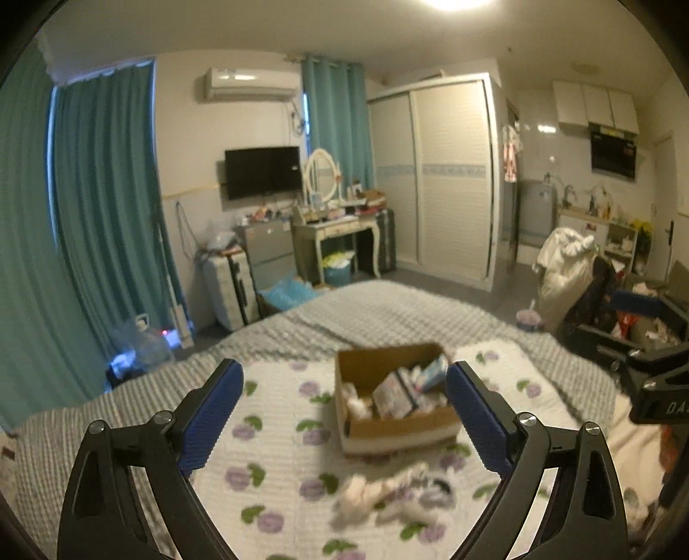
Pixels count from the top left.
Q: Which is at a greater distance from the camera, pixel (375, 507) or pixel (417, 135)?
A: Pixel (417, 135).
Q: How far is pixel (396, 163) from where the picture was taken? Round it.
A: 2.6 metres.
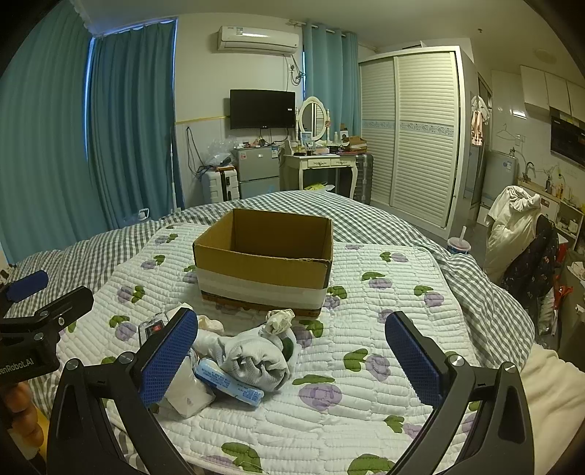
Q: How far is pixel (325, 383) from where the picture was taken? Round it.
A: 0.2 metres.
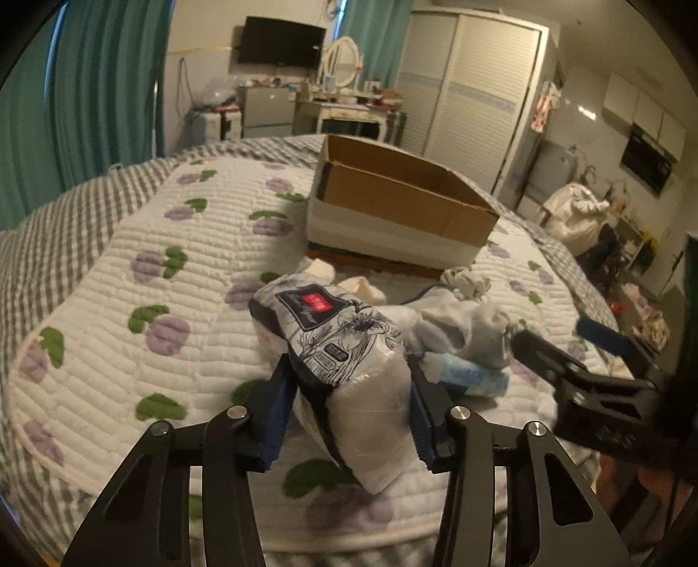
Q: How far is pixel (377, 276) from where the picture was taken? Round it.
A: 0.3 metres.
